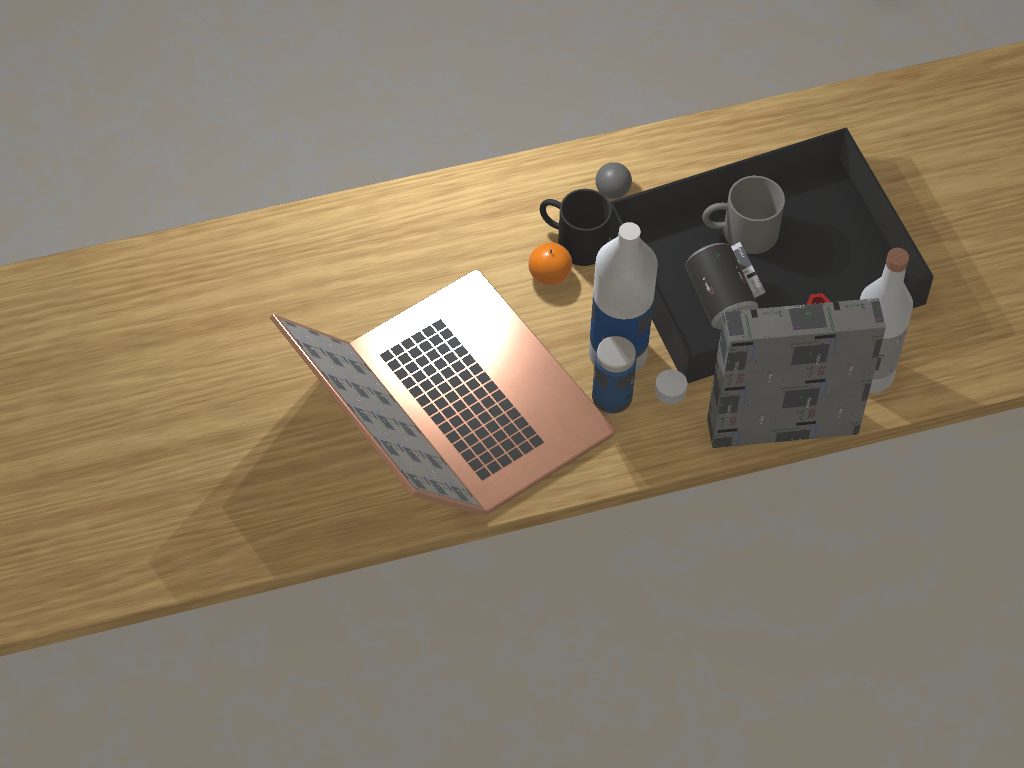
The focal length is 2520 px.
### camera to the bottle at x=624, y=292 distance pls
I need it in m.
About 3.55 m

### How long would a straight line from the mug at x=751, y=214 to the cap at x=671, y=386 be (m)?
About 0.35 m

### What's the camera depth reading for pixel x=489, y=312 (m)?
About 3.79 m

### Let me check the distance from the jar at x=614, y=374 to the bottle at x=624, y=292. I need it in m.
About 0.13 m

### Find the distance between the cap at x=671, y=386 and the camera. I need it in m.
About 3.71 m

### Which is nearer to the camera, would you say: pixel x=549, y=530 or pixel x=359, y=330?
Pixel x=359, y=330

